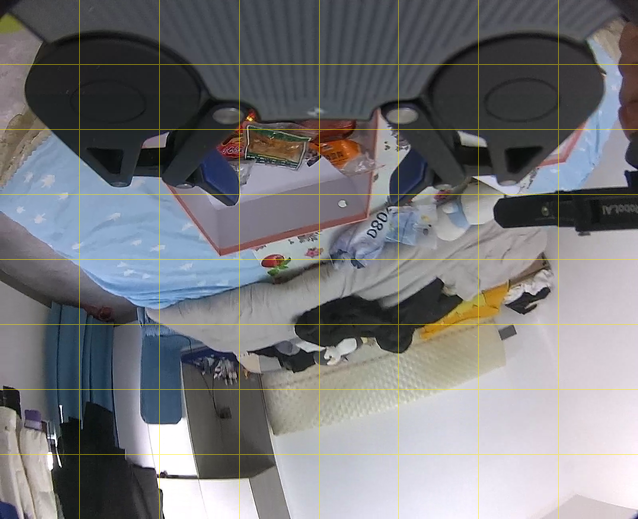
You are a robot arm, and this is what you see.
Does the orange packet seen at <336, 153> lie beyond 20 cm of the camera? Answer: yep
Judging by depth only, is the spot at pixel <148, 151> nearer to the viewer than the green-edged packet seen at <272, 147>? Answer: yep
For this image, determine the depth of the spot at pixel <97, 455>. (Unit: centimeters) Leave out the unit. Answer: 78.8
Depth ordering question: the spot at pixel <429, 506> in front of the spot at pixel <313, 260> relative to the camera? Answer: nope
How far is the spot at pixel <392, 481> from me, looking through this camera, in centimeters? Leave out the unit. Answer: 168.9
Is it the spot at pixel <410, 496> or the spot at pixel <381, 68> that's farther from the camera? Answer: spot at pixel <410, 496>
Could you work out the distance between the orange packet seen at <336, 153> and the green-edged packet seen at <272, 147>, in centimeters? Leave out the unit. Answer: 10.4
